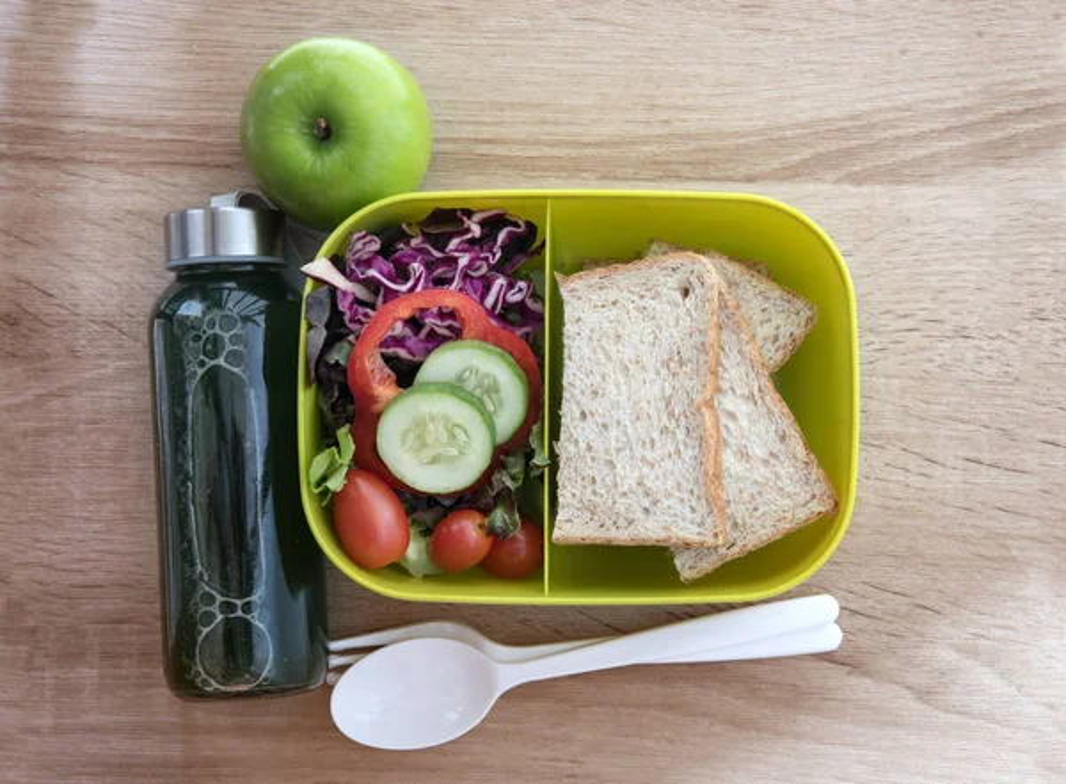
What depth does the camera see the point at 1002,192 at?
(a) 22 inches (b) 5 inches (c) 8 inches (d) 13 inches
a
Measure how far the water bottle located at 233,463 and the green lunch box located at 629,239 are from each other.
(a) 4 inches (b) 7 inches
b
depth of the water bottle located at 233,463
(a) 10 inches (b) 5 inches (c) 20 inches
c
What's the distance to the white plastic fork located at 530,653 from the camera position?
(a) 13 inches (b) 8 inches (c) 22 inches (d) 37 inches
c
